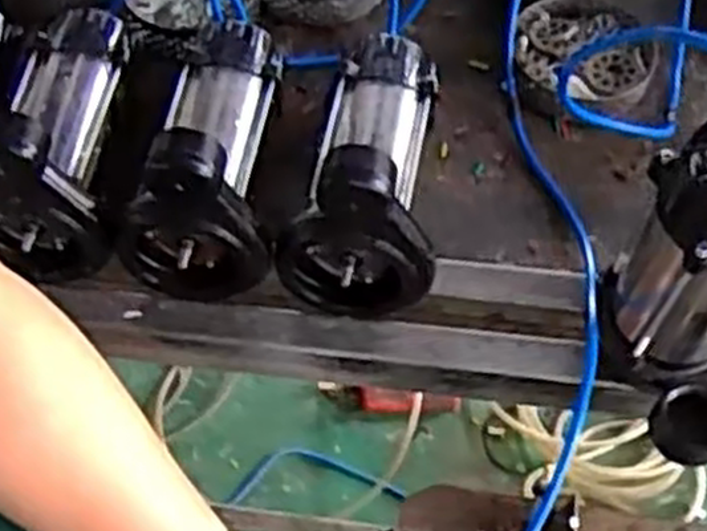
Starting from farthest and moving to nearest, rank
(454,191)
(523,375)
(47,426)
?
(454,191) → (523,375) → (47,426)

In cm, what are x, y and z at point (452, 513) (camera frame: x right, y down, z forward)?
(7.2, 18.0, 77.1)

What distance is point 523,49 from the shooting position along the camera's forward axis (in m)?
1.009

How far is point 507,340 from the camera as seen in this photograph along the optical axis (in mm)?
850

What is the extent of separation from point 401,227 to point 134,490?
31.6cm

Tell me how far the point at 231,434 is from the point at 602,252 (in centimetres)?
85.6

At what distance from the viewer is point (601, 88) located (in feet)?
3.192

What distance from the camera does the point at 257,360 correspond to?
2.774 ft

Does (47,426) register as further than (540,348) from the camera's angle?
No

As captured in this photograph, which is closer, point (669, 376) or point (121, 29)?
point (669, 376)

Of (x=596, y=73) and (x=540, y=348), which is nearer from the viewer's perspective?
(x=540, y=348)

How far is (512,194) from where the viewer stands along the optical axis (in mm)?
935

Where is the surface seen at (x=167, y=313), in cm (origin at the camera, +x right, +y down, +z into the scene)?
(-15.1, 3.9, 84.3)

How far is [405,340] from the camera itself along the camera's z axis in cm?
84.6

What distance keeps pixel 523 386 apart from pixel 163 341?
11.40 inches

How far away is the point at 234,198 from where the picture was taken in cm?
77.0

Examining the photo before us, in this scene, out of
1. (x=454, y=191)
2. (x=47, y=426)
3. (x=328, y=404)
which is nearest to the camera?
(x=47, y=426)

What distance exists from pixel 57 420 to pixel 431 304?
0.449 m

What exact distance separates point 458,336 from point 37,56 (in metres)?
0.424

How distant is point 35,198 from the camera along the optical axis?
2.523ft

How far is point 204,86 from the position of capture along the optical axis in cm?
86.4

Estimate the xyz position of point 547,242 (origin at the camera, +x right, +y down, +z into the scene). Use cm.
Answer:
(16.5, -2.0, 90.8)

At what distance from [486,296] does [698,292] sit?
0.604 feet
